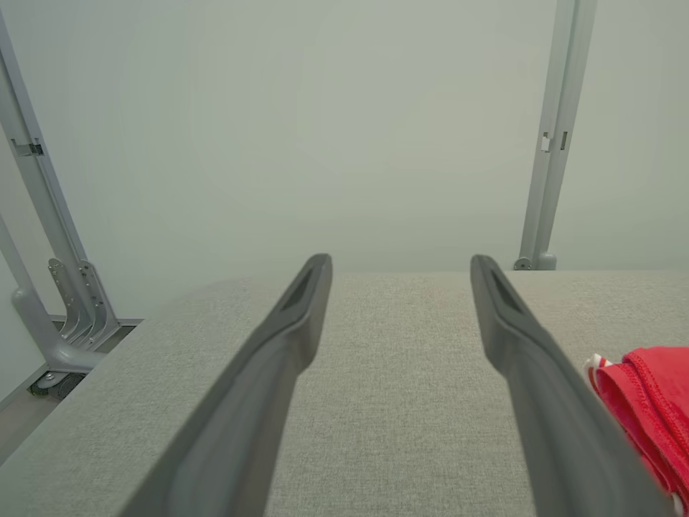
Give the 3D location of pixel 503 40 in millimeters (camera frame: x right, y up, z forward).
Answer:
(270, 373, 548)

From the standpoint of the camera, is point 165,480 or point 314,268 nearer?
point 165,480

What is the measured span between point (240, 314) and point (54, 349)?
62.4cm

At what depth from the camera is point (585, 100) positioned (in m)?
0.577

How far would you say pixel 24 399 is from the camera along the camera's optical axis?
2.552 ft

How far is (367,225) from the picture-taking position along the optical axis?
2.421ft

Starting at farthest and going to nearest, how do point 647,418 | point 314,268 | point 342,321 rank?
point 342,321 → point 647,418 → point 314,268

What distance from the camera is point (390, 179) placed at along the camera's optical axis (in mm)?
686

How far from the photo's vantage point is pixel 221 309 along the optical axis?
1.390 feet

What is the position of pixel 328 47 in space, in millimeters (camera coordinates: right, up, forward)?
(-27, 366, 597)

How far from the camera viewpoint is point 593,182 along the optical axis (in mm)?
638

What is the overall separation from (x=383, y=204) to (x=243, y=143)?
0.972 ft

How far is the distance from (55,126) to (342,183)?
0.580 meters

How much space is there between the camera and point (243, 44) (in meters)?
0.614

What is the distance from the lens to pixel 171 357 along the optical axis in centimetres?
35.7

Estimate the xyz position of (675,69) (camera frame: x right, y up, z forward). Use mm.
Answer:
(591, 340, 524)

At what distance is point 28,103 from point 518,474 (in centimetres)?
98.0

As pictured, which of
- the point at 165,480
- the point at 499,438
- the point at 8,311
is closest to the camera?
the point at 165,480

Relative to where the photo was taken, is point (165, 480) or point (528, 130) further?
point (528, 130)

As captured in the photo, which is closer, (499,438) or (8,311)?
(499,438)

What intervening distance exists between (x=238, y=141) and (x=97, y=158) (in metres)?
0.301

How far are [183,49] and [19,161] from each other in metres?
0.429

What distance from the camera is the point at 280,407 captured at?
2.91 inches
